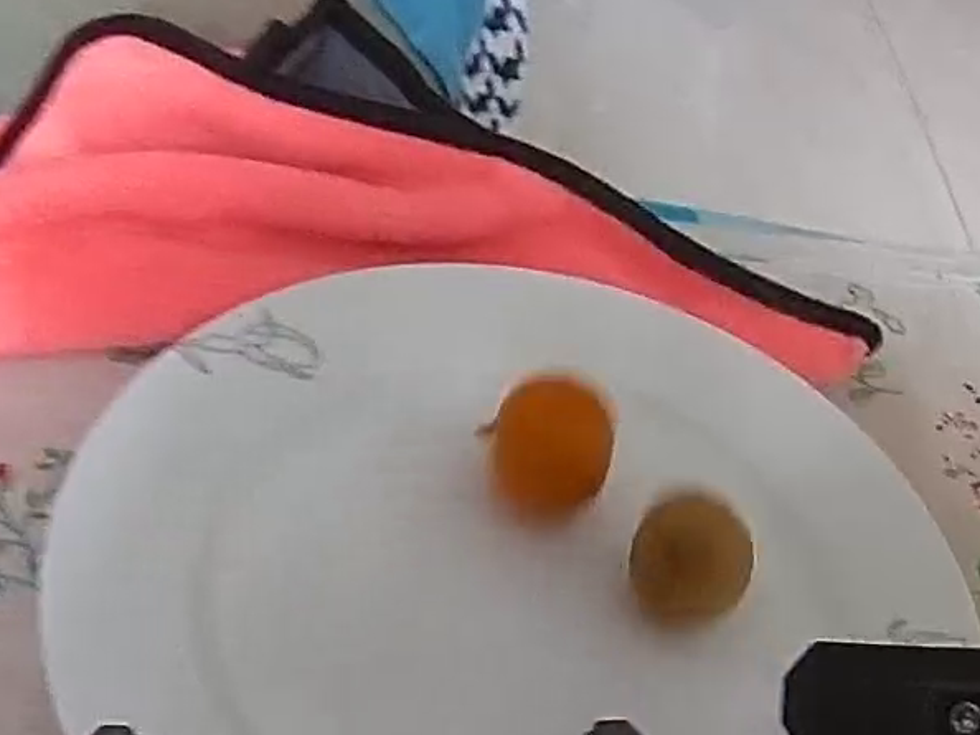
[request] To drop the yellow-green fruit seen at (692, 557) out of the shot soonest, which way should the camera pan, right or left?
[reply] Left
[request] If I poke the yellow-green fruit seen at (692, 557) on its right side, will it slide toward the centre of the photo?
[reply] Yes
